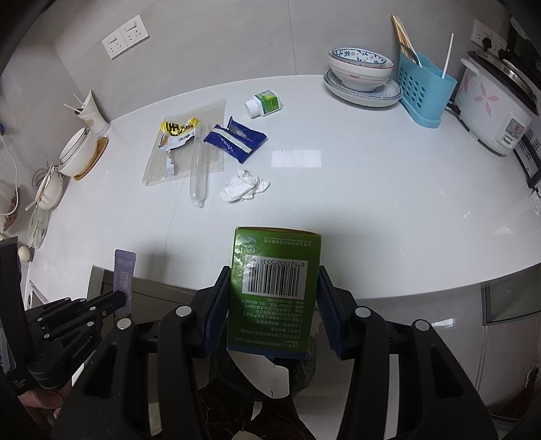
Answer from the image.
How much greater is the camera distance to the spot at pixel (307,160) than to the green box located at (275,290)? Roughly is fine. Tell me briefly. Approximately 23cm.
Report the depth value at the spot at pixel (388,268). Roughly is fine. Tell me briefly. Looks like 24cm.
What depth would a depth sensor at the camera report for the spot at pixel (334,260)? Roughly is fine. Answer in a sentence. Its depth is about 25cm.
